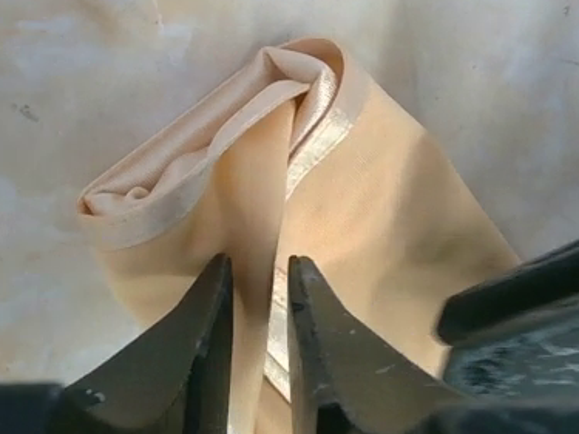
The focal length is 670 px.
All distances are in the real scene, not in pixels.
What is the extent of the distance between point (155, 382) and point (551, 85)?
172 millimetres

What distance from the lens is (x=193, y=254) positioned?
14.7 centimetres

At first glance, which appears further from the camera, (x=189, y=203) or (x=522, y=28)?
(x=522, y=28)

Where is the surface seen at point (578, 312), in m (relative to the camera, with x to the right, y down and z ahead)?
(0.061, 0.020, 0.146)

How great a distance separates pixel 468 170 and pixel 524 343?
6.8 centimetres

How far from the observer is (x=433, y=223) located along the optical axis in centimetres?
19.4

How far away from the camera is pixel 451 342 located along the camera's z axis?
165 mm

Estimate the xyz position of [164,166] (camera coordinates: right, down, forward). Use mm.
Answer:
(-30, -12, 159)

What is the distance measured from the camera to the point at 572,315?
146 millimetres

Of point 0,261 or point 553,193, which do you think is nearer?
point 0,261

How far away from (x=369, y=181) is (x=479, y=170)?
4.2 centimetres

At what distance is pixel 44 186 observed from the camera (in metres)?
0.159

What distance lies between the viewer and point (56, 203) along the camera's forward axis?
16.0cm

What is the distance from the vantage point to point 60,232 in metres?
0.162

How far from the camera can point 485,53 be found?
198 millimetres

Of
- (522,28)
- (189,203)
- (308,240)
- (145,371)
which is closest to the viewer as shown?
(145,371)

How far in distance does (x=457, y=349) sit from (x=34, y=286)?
0.102 metres

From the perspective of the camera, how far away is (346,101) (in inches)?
6.28

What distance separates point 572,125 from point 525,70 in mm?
26

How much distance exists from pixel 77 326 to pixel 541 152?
0.482 feet

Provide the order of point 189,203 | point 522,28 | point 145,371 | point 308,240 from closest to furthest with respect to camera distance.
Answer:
point 145,371, point 189,203, point 308,240, point 522,28

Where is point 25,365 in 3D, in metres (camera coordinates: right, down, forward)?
(-0.066, 0.037, 0.164)
